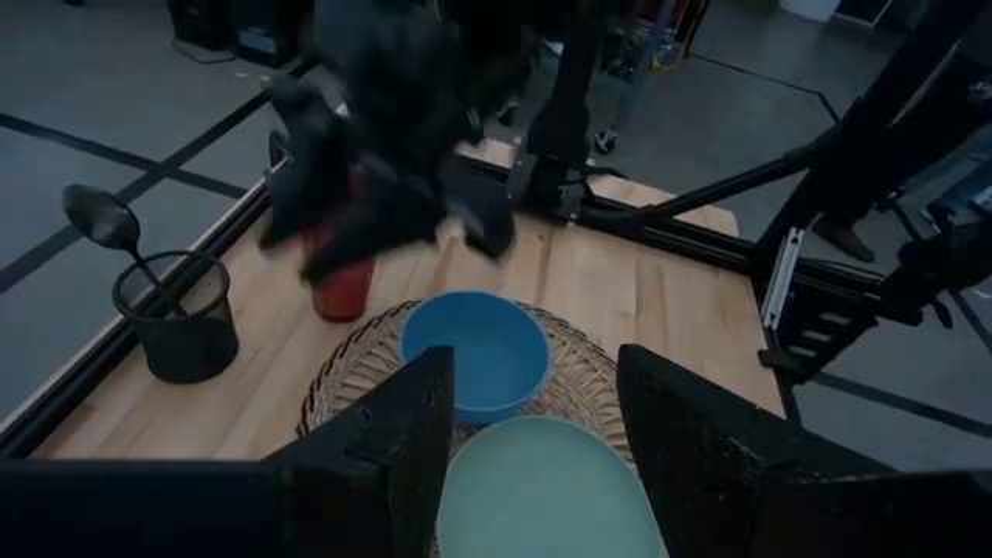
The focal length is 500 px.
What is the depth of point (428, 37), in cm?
24.1
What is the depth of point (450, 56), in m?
0.263
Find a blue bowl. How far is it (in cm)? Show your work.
Location: (476, 323)
Endpoints: (433, 298), (525, 403)
Span in the image = sqrt((525 - 433)^2 + (403 - 298)^2) = 140 px
True span ≈ 14.6 cm
Depth = focal length * true span / span in the image = 500 * 14.6 / 140 = 52.1 cm
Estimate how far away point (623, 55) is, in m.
3.316
